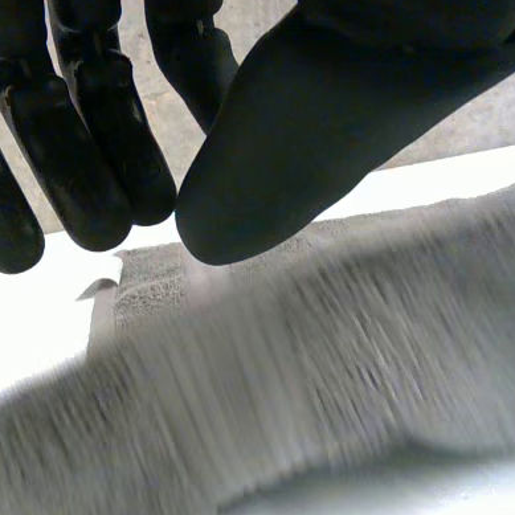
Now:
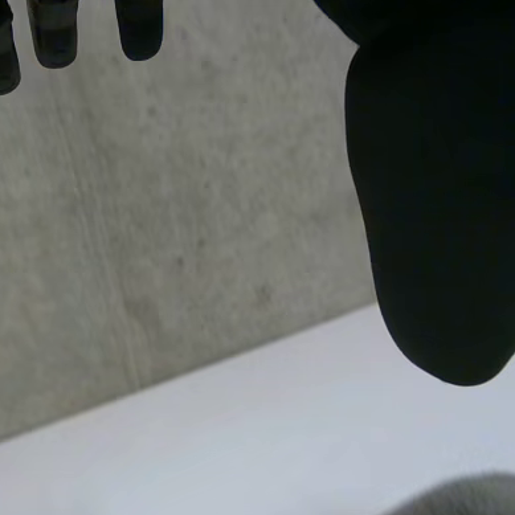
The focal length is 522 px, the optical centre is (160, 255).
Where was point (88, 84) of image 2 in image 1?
out of view
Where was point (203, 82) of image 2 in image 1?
out of view
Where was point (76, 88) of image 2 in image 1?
out of view
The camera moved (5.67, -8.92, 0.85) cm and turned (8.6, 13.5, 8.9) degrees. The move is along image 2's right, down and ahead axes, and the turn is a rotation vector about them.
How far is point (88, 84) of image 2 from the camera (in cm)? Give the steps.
Same point in image 1: out of view, so can't triangulate
Depth by eye: about 65.3 cm
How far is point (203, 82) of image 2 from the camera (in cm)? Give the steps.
Same point in image 1: out of view, so can't triangulate
Depth by eye: about 71.5 cm
